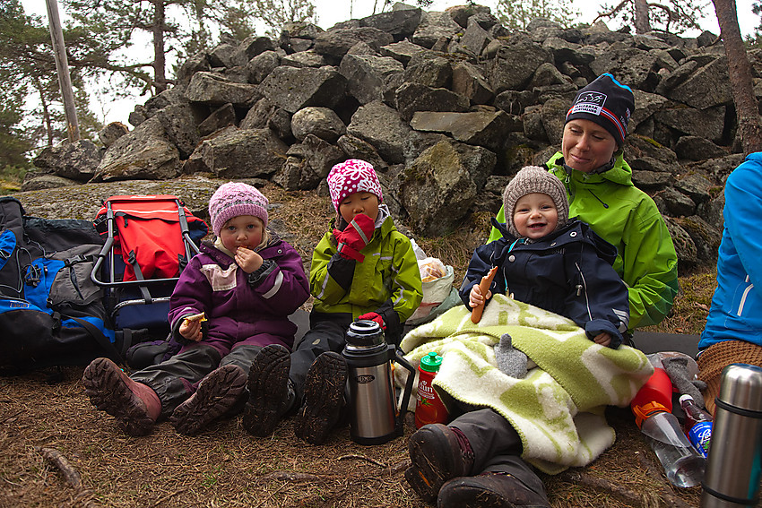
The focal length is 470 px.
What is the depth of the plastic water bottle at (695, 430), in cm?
240.0
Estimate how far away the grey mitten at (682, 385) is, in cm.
276.6
